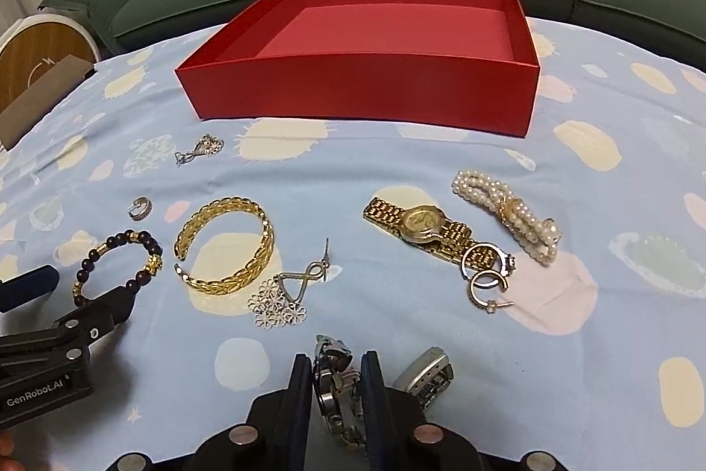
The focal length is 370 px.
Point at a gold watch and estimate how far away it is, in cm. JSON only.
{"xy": [426, 228], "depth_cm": 16.3}
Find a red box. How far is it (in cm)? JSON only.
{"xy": [379, 43], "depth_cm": 28.4}
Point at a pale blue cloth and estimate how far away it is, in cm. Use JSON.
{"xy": [650, 225], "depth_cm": 14.5}
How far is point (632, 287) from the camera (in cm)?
13.2
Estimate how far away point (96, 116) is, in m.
0.342
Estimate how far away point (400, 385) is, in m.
0.131
